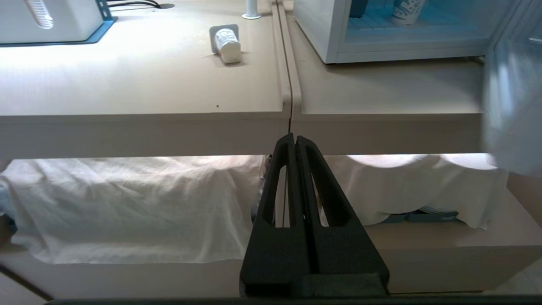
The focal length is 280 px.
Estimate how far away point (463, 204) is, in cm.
78.0
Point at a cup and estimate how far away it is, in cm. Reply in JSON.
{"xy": [403, 20], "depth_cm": 59.1}
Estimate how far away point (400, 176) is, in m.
0.742
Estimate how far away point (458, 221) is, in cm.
87.1
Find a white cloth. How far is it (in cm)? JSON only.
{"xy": [117, 210], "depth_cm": 77.7}
